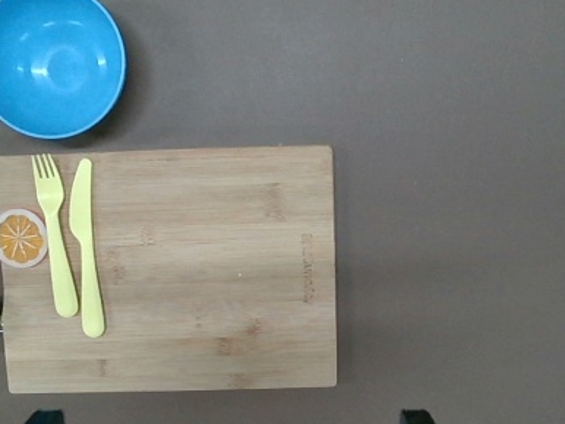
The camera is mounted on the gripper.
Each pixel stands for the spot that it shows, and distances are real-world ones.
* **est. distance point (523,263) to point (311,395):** 24.9 cm
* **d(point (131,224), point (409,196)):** 27.0 cm
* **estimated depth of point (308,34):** 53.8 cm
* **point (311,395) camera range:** 57.7 cm
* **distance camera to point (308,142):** 54.9 cm
